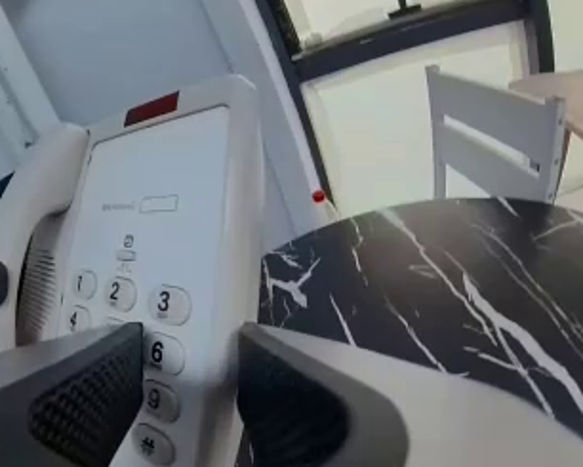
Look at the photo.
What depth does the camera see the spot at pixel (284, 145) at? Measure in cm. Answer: 82.8 cm
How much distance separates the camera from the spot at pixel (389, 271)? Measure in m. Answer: 0.442 m
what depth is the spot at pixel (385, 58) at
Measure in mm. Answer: 933 mm
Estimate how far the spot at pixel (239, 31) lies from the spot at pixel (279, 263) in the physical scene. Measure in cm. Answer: 58.1 cm
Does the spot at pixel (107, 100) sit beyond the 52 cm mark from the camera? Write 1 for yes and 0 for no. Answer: 1
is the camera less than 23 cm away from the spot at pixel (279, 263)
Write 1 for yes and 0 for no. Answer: 0
